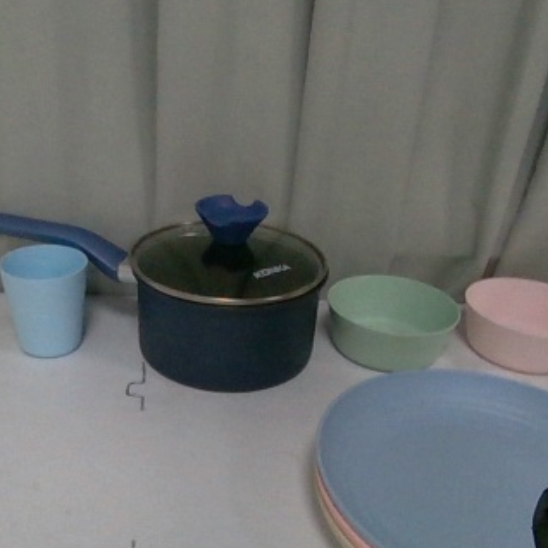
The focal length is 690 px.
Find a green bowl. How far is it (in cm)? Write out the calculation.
Location: (405, 338)
Endpoints: (330, 323), (457, 323)
Size in pixels = 457 - 330 = 127 px
Physical size ≈ 11.2 cm
Depth = focal length * physical size / size in pixels = 690 * 11.2 / 127 = 60.9 cm
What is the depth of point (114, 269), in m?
0.625
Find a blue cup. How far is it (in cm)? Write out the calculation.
Location: (42, 276)
Endpoints: (43, 245), (43, 355)
Size in pixels = 355 - 245 = 110 px
Physical size ≈ 10.2 cm
Depth = focal length * physical size / size in pixels = 690 * 10.2 / 110 = 64.0 cm
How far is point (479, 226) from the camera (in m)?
0.655
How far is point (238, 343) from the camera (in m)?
0.548
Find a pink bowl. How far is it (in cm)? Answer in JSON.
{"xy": [547, 319], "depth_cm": 66.6}
